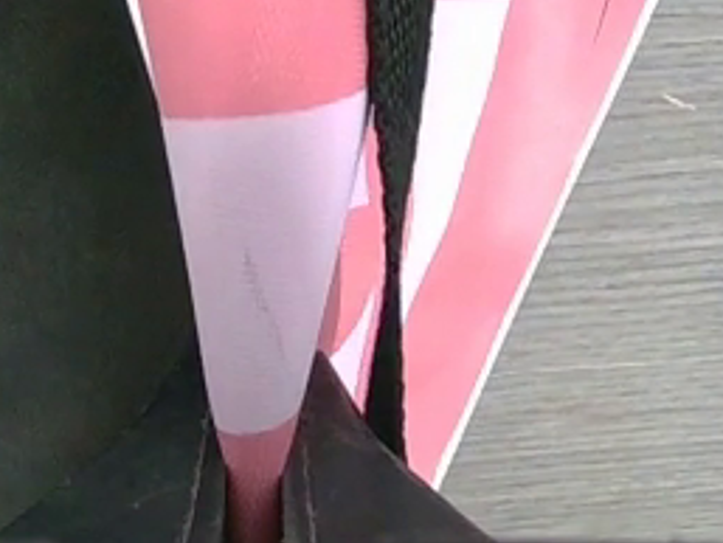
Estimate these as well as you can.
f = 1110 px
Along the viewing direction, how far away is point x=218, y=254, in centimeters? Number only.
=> 10.1
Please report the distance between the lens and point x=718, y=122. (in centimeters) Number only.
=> 26.2
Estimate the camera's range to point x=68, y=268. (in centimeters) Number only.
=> 22.7
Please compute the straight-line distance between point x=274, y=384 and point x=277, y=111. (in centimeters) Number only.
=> 2.6
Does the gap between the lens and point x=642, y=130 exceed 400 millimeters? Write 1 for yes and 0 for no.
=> 0
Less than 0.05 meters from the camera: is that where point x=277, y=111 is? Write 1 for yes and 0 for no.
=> 0
